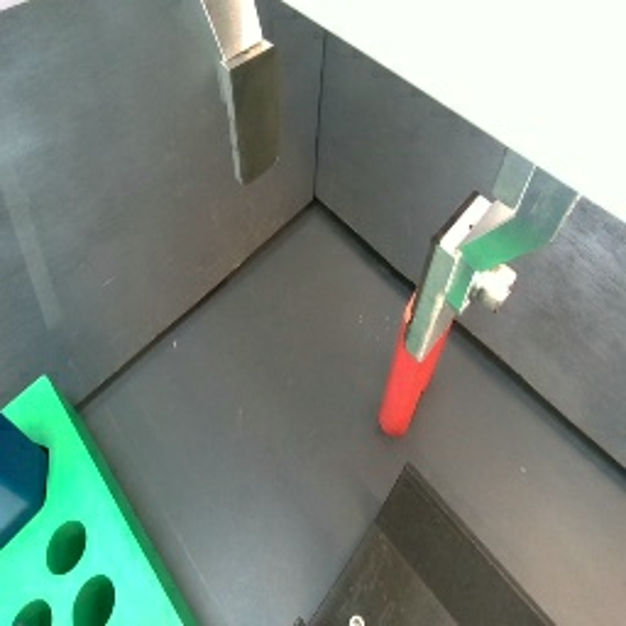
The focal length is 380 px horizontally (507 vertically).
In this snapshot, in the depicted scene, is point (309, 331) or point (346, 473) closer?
point (346, 473)

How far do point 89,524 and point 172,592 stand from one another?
5.7cm

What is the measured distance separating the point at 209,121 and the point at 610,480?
389mm

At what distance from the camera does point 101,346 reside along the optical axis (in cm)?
30.9

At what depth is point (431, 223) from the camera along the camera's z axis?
1.133ft

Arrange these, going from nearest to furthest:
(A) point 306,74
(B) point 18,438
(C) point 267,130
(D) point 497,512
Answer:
1. (C) point 267,130
2. (B) point 18,438
3. (D) point 497,512
4. (A) point 306,74

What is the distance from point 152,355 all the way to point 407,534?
23.0cm

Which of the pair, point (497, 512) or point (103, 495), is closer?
point (103, 495)

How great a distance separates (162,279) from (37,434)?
5.01 inches

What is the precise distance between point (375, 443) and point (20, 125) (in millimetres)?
316

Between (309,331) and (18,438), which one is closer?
(18,438)

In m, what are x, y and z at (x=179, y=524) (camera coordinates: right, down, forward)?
(-0.089, 0.111, 0.268)

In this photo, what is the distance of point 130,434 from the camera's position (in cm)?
30.0

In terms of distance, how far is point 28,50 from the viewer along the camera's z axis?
0.276 meters

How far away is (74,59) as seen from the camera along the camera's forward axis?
29.1 cm

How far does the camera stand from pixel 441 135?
1.122 feet

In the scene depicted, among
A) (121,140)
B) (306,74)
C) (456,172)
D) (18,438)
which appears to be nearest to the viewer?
(18,438)

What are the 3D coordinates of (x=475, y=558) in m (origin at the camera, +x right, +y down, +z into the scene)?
(0.101, 0.109, 0.226)

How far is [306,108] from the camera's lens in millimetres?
396

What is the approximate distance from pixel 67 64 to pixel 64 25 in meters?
0.021

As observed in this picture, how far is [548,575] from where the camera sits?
0.825 ft

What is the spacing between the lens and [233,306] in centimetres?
35.5

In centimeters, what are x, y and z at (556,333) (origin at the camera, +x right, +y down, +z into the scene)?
(19.4, 1.1, 29.4)
